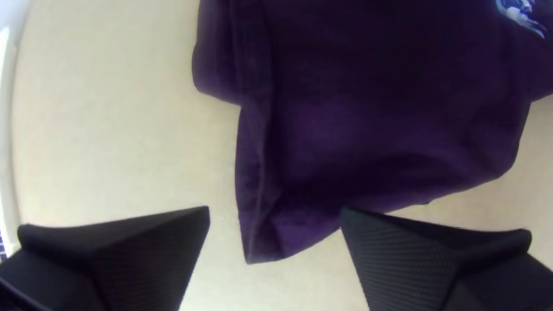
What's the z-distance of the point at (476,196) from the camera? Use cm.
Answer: approximately 15.8 cm
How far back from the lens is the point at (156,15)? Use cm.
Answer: approximately 17.9 cm
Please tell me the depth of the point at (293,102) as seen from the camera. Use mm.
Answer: approximately 159 mm
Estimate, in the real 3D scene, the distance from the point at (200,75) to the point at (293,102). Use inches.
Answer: approximately 2.6 in
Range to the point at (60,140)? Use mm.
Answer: approximately 167 mm
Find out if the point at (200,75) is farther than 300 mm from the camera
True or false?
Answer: false
